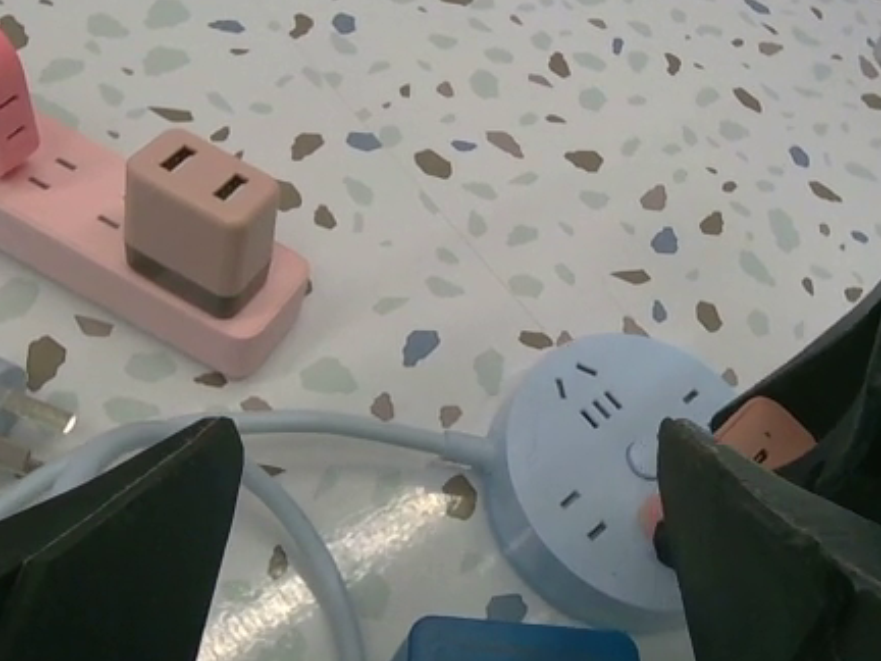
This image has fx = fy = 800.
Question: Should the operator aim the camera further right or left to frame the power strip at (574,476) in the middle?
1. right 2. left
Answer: 1. right

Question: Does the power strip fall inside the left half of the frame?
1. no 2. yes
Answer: 1. no

